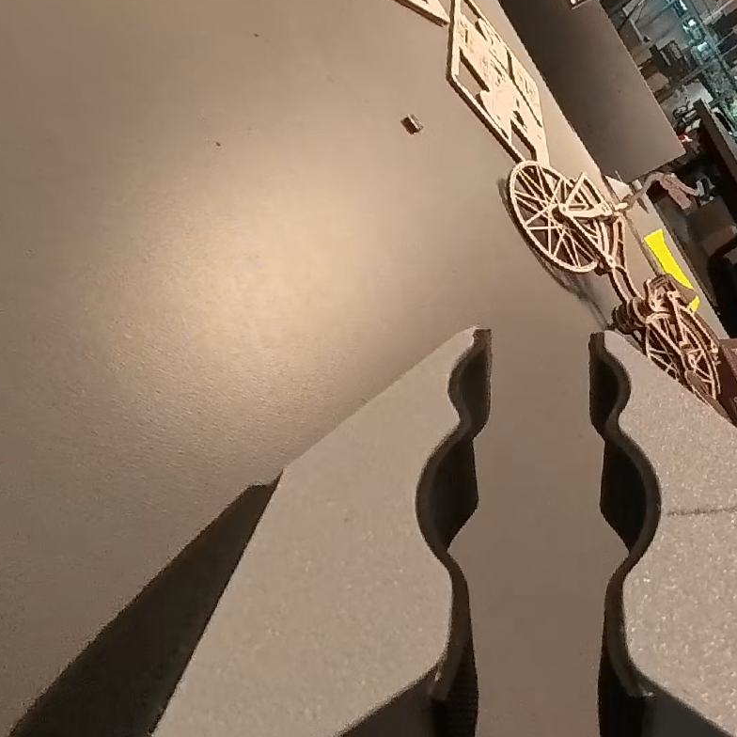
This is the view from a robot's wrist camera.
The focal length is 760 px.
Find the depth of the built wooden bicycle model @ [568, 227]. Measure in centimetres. I'd estimate 39.0 centimetres.
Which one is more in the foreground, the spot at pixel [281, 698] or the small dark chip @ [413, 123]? Looks like the spot at pixel [281, 698].
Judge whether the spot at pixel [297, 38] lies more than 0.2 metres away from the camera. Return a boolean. True
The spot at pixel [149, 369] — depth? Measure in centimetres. 16.0 centimetres from the camera.
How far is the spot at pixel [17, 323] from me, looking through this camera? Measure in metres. It's roughly 0.146 metres from the lens.
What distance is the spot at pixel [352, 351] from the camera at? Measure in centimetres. 21.1 centimetres or so.
